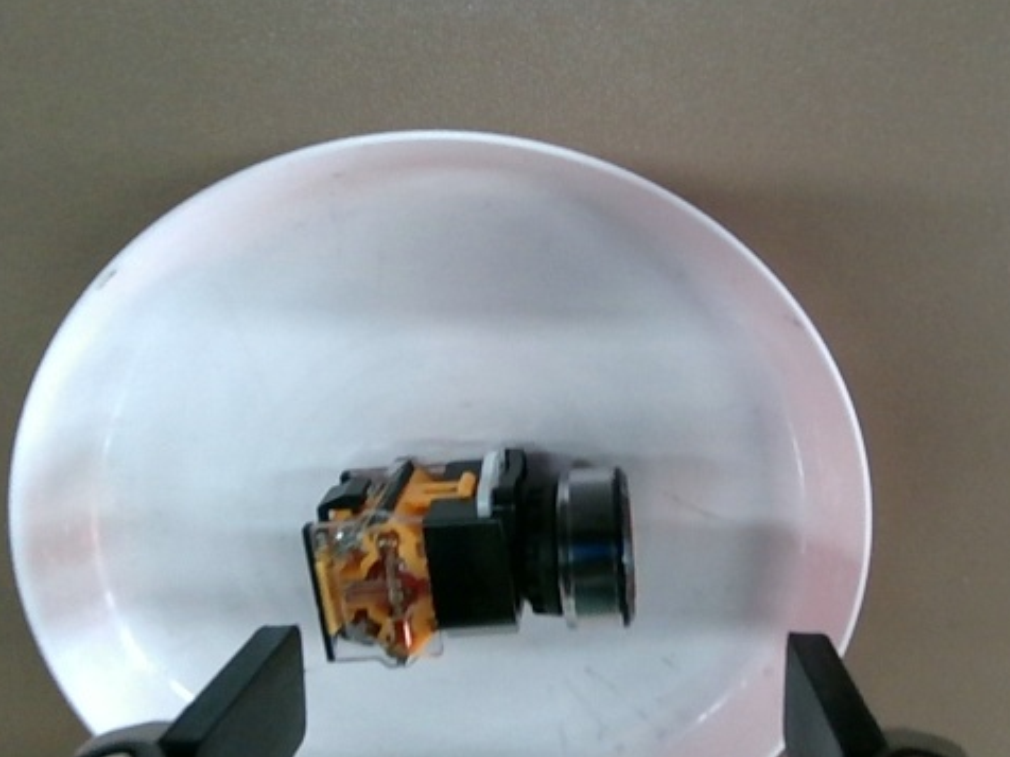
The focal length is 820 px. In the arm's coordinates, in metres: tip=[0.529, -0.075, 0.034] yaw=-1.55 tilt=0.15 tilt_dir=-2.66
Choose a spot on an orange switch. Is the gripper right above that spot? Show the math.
Orange switch: at (463, 552)
Where the gripper would land: (550, 616)
Gap right in the image ≈ -0.018 m
Gap up in the image ≈ 0.017 m
Image right, in the arm's axes = (cos(yaw), sin(yaw)) = (cos(-1.55), sin(-1.55)) = (0.021, -1.000)
Image up, in the arm's axes = (-sin(yaw), cos(yaw)) = (1.000, 0.021)
Move = gap right × image right + gap up × image up = -0.018 × (0.021, -1.000) + 0.017 × (1.000, 0.021) = (0.017, 0.018) m
Goal = tip + move = (0.529, -0.075) + (0.017, 0.018) = (0.546, -0.057) m
Distance to move = √(0.017² + 0.018²) = 0.025 m
Lined up (within 0.02 m)? 0.025 ≥ 0.02, so no
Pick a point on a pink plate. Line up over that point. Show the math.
Pink plate: at (349, 329)
Where the gripper would land: (550, 616)
Gap right in the image ≈ -0.042 m
Gap up in the image ≈ 0.060 m
Image right, in the arm's axes = (cos(yaw), sin(yaw)) = (cos(-1.55), sin(-1.55)) = (0.021, -1.000)
Image up, in the arm's axes = (-sin(yaw), cos(yaw)) = (1.000, 0.021)
Move = gap right × image right + gap up × image up = -0.042 × (0.021, -1.000) + 0.060 × (1.000, 0.021) = (0.059, 0.043) m
Goal = tip + move = (0.529, -0.075) + (0.059, 0.043) = (0.588, -0.032) m
Distance to move = √(0.059² + 0.043²) = 0.073 m
Lined up already (within 0.02 m)? 0.073 ≥ 0.02, so no
